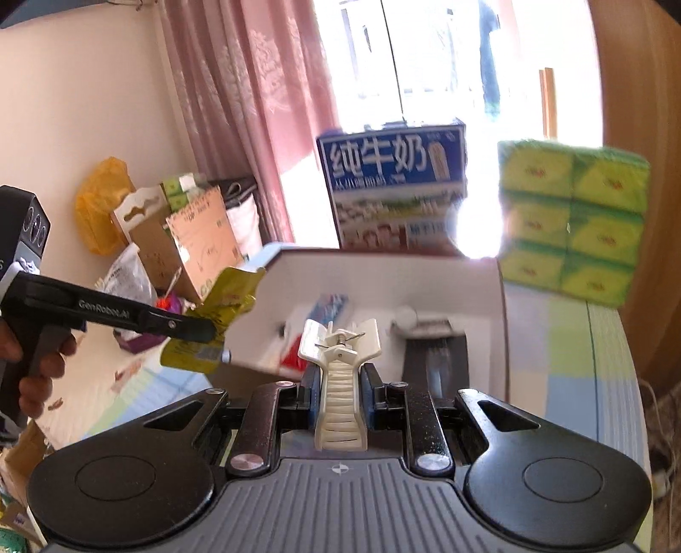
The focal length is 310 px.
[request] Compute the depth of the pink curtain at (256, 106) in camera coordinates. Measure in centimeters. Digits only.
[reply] 138.5
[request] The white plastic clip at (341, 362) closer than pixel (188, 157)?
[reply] Yes
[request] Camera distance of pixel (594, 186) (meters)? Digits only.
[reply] 0.339
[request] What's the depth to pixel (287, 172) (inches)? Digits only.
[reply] 61.8
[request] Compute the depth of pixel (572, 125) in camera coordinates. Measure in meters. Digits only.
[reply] 0.499
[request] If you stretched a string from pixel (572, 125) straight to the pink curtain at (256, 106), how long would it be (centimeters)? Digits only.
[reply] 142.3
